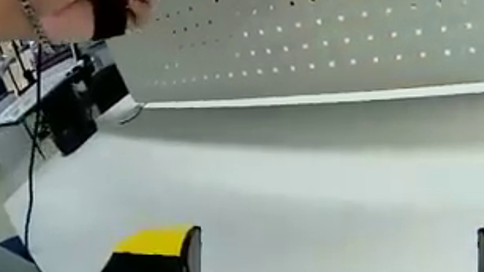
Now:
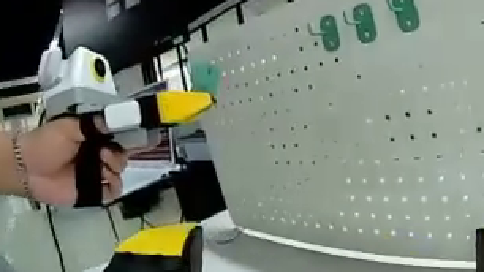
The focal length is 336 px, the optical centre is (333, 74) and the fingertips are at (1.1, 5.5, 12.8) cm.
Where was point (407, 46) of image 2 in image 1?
out of view
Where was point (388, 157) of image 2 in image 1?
[283, 2]
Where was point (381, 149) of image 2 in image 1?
out of view
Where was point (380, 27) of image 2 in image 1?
out of view
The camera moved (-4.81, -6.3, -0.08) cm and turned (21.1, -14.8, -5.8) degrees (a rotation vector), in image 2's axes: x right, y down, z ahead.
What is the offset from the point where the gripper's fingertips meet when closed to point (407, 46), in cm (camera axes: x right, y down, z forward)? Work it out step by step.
In image 1: out of view, so can't triangulate
Estimated depth: about 35.4 cm
Right of the camera = (x - centre x) * depth / focal length = (407 - 333) * 35.4 / 336 = 7.8 cm
Down from the camera = (y - centre y) * depth / focal length = (46 - 74) * 35.4 / 336 = -2.9 cm
Offset = (right, down, depth) - fingertips = (7.8, -2.9, 35.4) - (1.1, 5.5, 12.8) = (6.7, -8.4, 22.6) cm
Is that point where the fingertips would close? no
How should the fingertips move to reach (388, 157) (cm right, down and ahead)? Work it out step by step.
In image 1: (283, 2)
Lens distortion: too large to triangulate
Estimated depth: about 38.6 cm
Right of the camera: about 6.5 cm
Down from the camera: about 9.9 cm
Offset = (right, down, depth) - fingertips = (6.5, 9.9, 38.6) - (1.1, 5.5, 12.8) = (5.4, 4.4, 25.8) cm
Is that point where the fingertips would close? no
